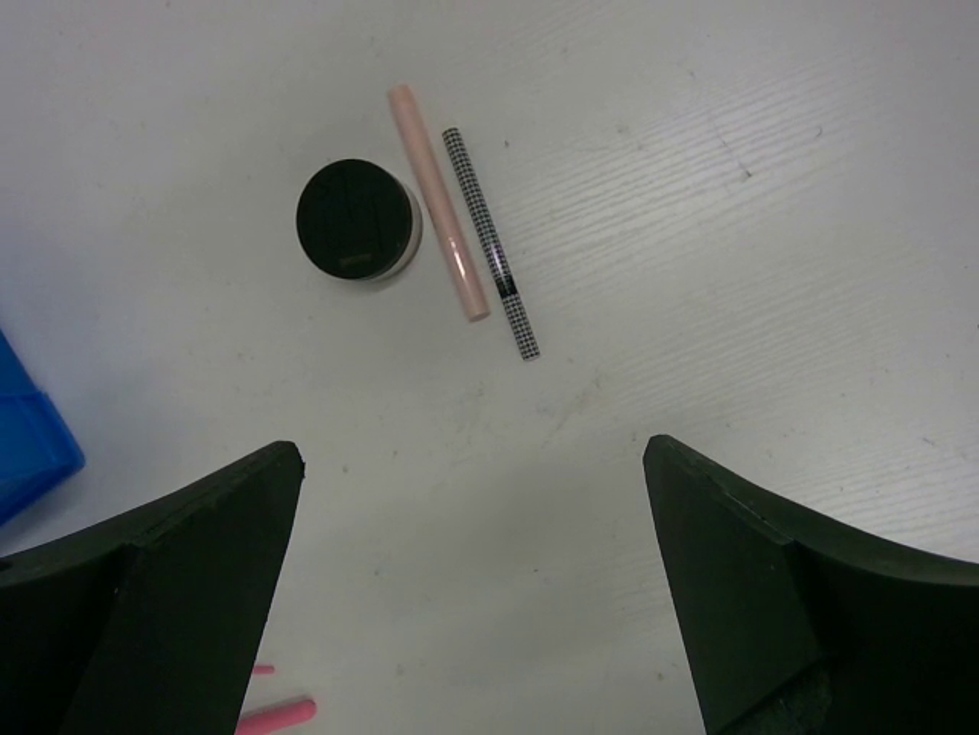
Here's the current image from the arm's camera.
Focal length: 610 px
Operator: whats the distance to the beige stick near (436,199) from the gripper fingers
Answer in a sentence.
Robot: The distance from the fingertips to the beige stick near (436,199) is 21.0 centimetres.
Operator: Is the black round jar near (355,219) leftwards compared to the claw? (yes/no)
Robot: yes
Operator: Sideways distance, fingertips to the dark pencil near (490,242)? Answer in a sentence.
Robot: Seen from the wrist camera, the dark pencil near (490,242) is offset from the fingertips by 0.5 centimetres to the right.
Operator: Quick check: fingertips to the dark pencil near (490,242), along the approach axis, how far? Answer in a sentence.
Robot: Moving straight along its axis, the tool tip reaches the level of the dark pencil near (490,242) after 18.0 centimetres.
